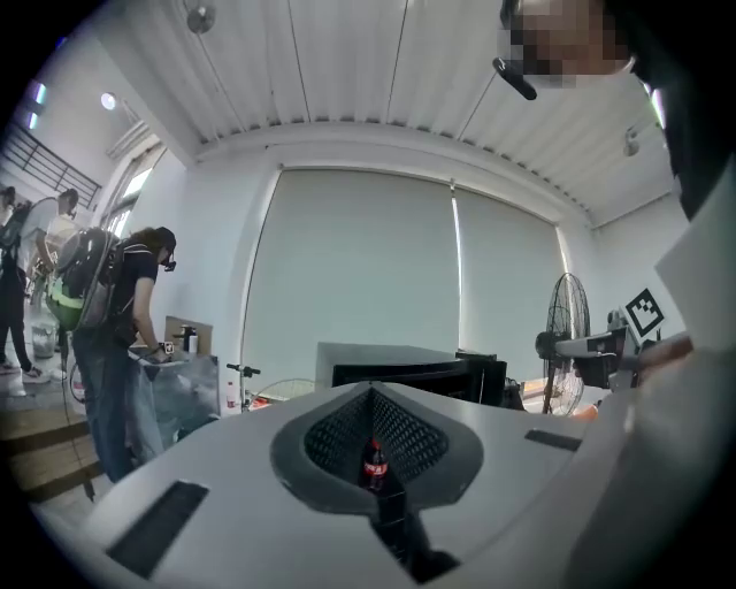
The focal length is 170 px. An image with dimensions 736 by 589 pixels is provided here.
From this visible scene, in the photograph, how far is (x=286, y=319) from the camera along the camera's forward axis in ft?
4.171

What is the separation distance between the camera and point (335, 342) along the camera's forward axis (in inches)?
49.88

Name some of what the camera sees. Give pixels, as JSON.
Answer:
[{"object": "bottle", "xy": [374, 463]}]

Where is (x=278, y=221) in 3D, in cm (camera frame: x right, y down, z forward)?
(-79.0, -66.0, 138.5)

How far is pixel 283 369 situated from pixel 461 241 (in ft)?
6.186

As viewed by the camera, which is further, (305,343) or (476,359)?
(305,343)

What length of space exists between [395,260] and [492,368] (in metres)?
1.125

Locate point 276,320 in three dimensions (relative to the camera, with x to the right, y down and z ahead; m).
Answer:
(-0.712, 0.199, 1.265)

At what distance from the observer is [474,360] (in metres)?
0.394

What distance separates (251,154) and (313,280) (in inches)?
59.74

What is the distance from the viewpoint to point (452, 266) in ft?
4.618

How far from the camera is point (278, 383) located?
119.2cm

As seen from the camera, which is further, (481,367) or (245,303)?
(245,303)

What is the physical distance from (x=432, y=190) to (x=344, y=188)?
0.871 meters

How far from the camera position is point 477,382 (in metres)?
0.386

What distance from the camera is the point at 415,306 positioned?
1340mm

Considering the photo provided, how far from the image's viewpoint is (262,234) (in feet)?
4.465

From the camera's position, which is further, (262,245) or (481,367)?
(262,245)
